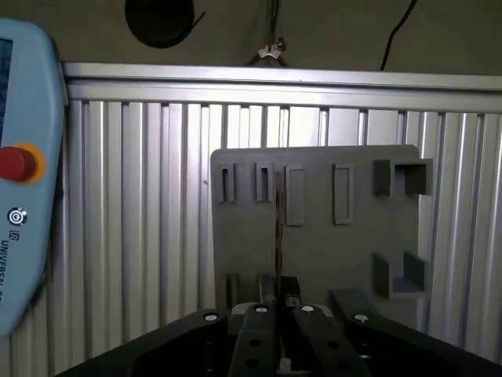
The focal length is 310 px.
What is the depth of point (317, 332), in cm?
9.9
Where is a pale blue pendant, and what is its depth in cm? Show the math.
Position in the image: (23, 197)
Edges: (33, 24), (33, 298)
Span in the image = 298 - 24 = 274 px
Physical span: about 25.1 cm
Distance from the camera = focal length * physical span / span in the image = 310 * 25.1 / 274 = 28.4 cm
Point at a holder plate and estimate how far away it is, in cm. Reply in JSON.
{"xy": [329, 244], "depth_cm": 31.1}
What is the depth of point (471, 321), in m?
0.324
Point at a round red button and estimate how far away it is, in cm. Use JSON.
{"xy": [16, 164], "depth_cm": 26.0}
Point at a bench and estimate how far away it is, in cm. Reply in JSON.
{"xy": [142, 197], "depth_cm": 31.4}
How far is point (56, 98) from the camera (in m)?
0.275
